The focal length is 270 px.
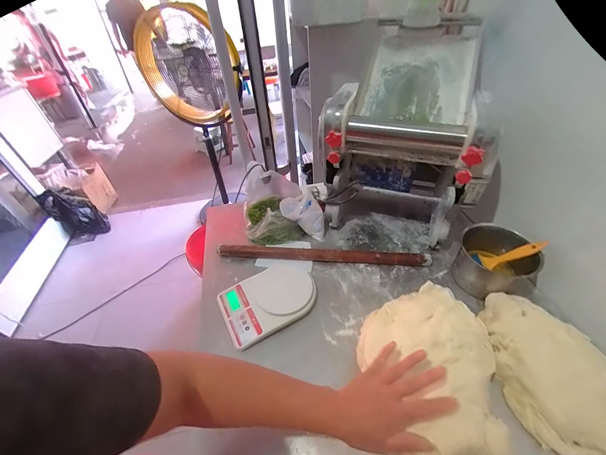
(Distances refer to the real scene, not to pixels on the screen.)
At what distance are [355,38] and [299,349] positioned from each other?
107.1cm

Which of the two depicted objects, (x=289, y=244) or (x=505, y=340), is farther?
(x=289, y=244)

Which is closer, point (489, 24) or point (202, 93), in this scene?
point (489, 24)

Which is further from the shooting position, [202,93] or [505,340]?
[202,93]

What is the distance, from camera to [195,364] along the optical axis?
314 mm

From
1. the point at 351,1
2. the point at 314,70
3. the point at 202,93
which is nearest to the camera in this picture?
the point at 351,1

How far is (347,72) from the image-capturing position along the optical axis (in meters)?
1.11

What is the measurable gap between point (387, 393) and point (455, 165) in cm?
46.0

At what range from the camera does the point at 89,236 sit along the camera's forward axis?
1.99m

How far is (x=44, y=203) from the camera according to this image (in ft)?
5.97

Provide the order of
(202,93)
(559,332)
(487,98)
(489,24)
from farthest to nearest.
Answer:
(202,93)
(489,24)
(487,98)
(559,332)

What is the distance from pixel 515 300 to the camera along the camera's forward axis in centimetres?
55.4

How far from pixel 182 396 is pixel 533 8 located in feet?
3.35

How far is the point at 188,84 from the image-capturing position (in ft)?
5.29

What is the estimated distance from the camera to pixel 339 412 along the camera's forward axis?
349 millimetres

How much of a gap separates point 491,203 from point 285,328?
623 mm

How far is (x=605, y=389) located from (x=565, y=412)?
7.8 cm

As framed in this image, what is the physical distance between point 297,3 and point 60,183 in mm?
2176

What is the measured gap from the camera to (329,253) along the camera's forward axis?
718 mm

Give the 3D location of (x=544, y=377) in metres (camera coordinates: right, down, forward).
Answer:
(0.403, 0.251, 0.450)

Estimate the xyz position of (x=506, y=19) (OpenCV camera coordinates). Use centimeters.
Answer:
(48.4, -49.4, 64.2)

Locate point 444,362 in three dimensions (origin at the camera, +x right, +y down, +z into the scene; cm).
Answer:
(22.8, 21.8, 43.6)

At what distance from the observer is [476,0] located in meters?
0.69
